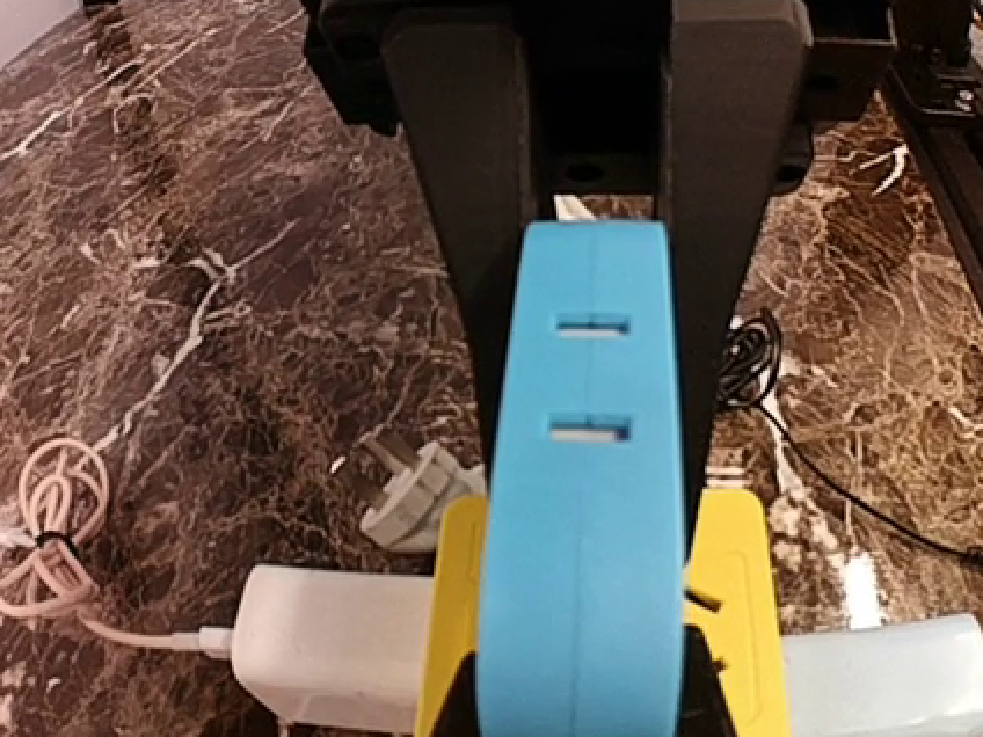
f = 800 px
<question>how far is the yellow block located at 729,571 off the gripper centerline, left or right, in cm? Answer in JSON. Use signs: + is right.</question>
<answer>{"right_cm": 3.3}</answer>
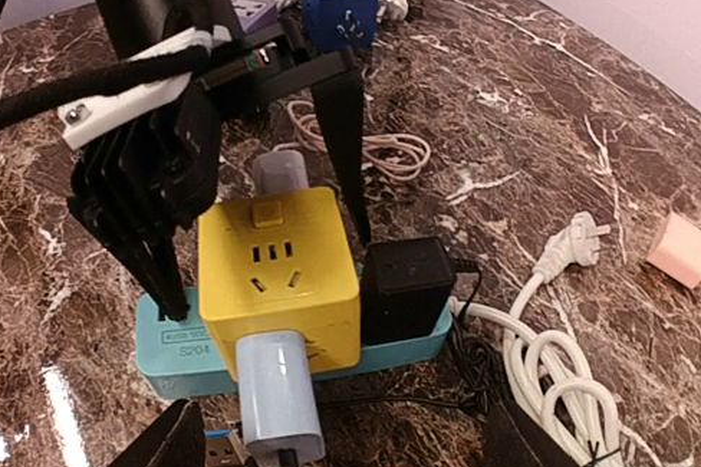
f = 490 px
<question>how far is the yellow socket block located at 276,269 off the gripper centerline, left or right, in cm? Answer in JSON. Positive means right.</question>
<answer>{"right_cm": -2.6}</answer>
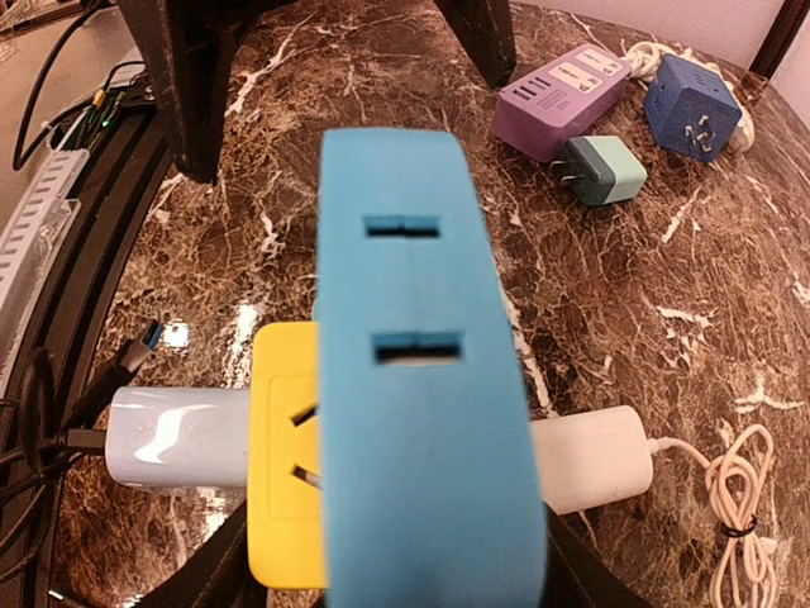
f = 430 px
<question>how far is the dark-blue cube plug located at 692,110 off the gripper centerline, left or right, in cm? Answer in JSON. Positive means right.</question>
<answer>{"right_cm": 22.4}</answer>
